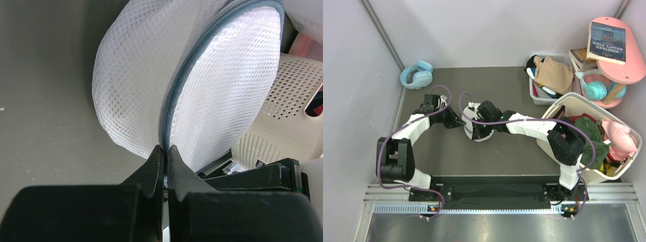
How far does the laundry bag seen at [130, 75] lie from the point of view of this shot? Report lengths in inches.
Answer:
6.0 inches
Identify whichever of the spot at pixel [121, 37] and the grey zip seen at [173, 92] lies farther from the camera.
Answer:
the spot at pixel [121, 37]
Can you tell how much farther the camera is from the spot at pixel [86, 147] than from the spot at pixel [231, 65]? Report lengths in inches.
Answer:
2.4 inches
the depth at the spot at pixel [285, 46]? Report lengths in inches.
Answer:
21.4 inches
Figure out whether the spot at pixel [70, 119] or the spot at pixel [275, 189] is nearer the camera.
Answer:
the spot at pixel [275, 189]
